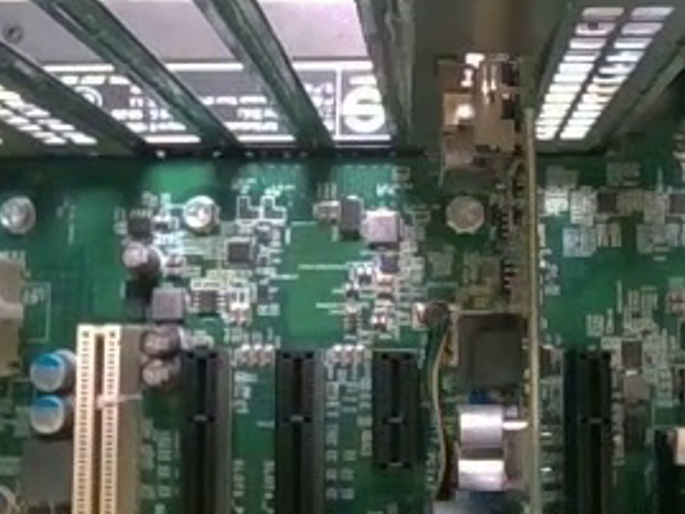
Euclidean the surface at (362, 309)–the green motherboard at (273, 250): 24 millimetres
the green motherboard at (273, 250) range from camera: 224 millimetres
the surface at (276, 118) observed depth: 199 millimetres
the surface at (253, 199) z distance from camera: 225 millimetres
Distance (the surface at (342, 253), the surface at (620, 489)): 79 millimetres
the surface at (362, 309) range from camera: 220 millimetres
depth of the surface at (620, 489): 211 millimetres
